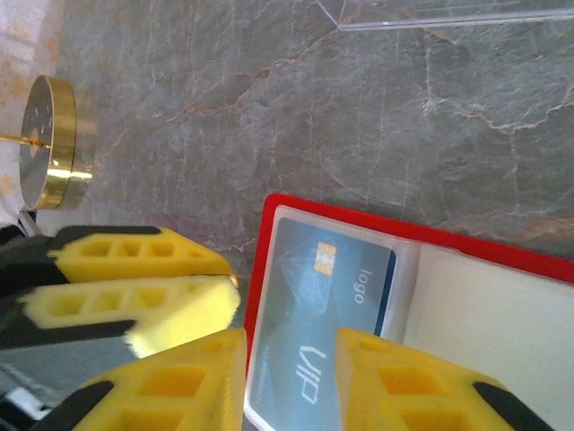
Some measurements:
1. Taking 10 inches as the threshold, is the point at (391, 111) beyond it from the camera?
no
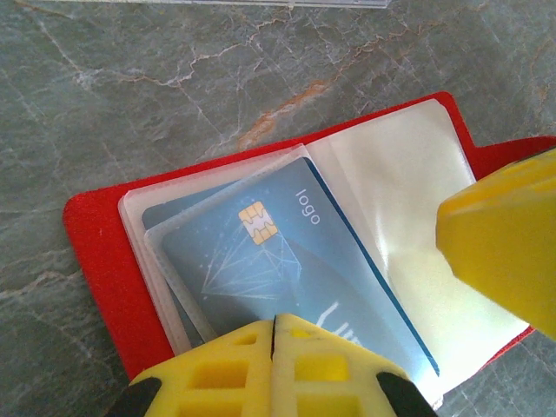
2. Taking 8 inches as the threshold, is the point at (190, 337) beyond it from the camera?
no
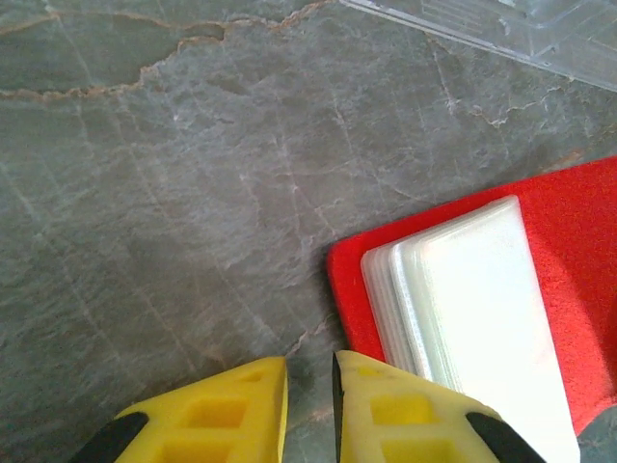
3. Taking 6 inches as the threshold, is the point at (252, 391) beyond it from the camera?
no
